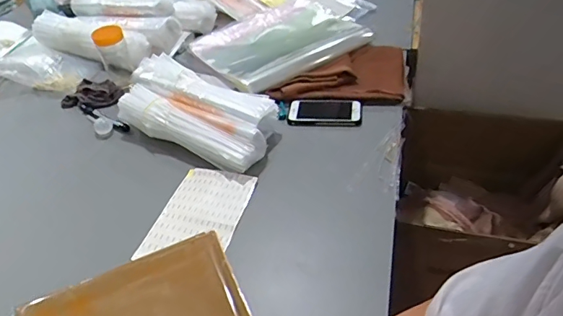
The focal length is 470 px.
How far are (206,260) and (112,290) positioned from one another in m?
0.13

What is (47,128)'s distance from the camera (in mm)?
954

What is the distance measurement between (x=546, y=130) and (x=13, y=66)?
3.788 ft

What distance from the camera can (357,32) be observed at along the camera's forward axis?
1.04m

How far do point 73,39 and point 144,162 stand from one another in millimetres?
440

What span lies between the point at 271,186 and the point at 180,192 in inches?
5.93

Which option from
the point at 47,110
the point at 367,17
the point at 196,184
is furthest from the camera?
the point at 367,17

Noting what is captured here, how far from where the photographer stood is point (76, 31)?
110.0 cm

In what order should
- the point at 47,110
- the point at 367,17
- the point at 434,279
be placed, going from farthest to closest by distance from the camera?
the point at 367,17, the point at 47,110, the point at 434,279

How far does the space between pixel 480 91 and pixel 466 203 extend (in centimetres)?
26.9

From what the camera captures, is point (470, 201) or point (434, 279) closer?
point (434, 279)

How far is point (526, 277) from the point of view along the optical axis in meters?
0.30

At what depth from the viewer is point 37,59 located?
1039 mm

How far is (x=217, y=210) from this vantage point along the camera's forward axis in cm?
73.6

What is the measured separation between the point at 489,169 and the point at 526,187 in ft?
0.30

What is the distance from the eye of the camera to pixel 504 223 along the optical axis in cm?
99.7

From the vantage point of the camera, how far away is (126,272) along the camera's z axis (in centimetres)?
65.8

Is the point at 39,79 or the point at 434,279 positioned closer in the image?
the point at 434,279

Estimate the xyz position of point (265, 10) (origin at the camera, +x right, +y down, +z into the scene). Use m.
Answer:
(-0.041, -0.374, 1.181)

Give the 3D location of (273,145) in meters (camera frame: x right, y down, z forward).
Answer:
(-0.015, -0.023, 0.856)

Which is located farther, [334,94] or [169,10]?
[169,10]

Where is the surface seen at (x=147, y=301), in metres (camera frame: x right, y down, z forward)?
(-0.178, 0.191, 0.619)

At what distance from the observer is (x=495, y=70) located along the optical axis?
101.2 centimetres
